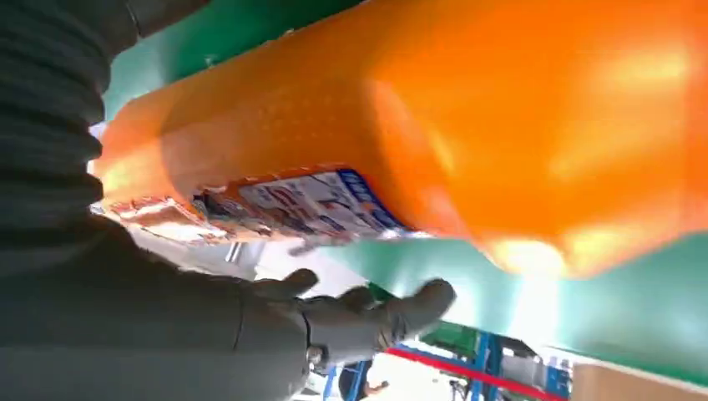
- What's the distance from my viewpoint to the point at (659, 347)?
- 38.6 cm
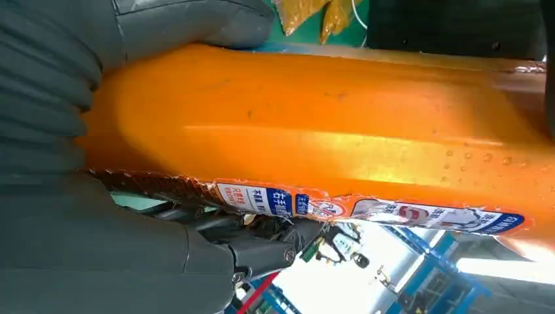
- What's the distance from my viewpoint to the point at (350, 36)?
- 62.8 cm
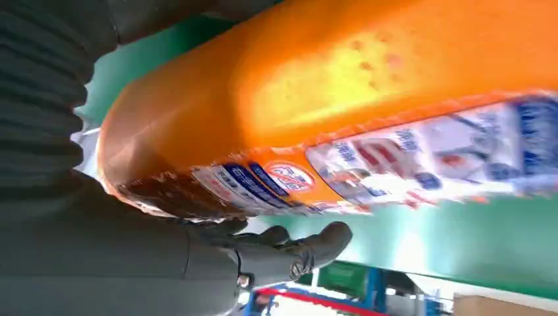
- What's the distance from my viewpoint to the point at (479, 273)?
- 38.4 cm
